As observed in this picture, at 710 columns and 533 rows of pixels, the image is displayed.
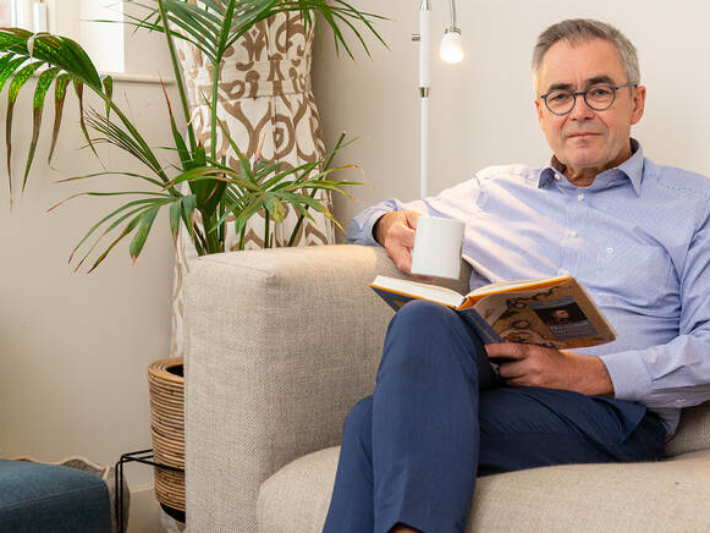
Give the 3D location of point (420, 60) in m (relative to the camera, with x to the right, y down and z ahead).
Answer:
(0.16, -0.50, 2.29)

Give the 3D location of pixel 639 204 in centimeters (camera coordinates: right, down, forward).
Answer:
(54, -12, 177)

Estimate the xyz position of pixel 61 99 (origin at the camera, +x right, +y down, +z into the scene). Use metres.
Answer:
(-0.67, -0.38, 2.19)

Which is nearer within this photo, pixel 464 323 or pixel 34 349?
pixel 464 323

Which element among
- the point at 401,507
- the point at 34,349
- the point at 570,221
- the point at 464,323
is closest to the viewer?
the point at 401,507

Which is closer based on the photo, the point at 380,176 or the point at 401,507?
the point at 401,507

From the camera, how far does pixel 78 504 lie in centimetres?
180

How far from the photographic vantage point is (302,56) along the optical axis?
8.86 feet

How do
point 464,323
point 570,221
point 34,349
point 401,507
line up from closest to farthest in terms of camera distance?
point 401,507 < point 464,323 < point 570,221 < point 34,349

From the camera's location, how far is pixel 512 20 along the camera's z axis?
7.93 ft

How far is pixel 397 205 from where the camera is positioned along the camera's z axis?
2.08m

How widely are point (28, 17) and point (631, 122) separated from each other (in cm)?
175

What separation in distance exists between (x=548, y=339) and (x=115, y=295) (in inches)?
58.4

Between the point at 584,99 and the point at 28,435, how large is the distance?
1.61 meters

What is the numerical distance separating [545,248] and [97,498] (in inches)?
38.9

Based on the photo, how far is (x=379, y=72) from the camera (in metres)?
2.81

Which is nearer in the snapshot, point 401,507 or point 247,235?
point 401,507

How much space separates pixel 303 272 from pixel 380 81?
4.17ft

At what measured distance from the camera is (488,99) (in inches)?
98.6

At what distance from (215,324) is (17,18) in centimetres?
146

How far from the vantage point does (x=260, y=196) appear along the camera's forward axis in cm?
200

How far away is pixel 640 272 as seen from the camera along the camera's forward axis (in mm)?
1695

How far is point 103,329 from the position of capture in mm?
2604
